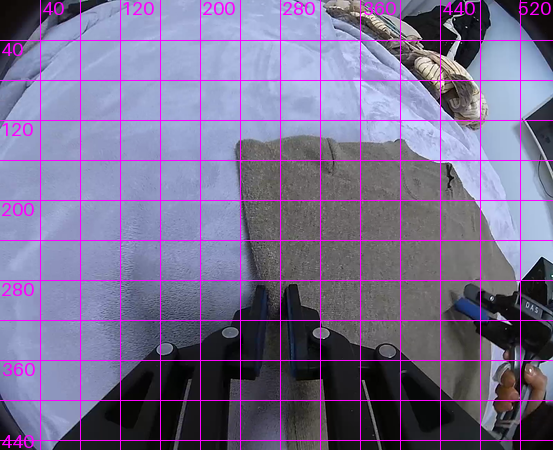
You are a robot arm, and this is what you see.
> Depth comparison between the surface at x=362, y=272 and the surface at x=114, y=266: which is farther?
I think the surface at x=362, y=272.
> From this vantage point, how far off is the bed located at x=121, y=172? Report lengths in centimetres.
The depth is 12cm.
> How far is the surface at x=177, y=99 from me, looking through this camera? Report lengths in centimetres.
Its depth is about 15cm.
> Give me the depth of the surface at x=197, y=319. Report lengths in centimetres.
It's about 11cm away.
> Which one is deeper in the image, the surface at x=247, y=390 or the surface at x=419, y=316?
The surface at x=419, y=316 is further.
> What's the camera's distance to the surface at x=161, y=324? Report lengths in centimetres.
Depth: 11cm.
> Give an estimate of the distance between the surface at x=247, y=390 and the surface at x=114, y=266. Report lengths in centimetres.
Best guess: 11cm.
